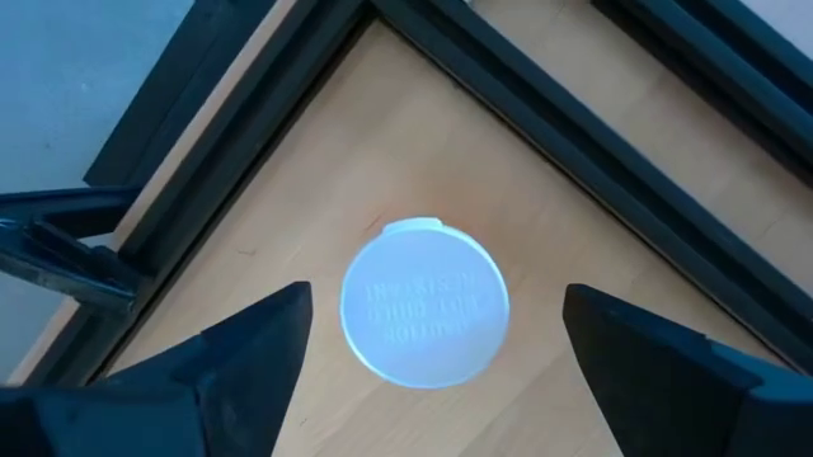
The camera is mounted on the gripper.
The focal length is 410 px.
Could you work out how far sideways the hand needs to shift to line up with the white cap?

Left: 5 millimeters.

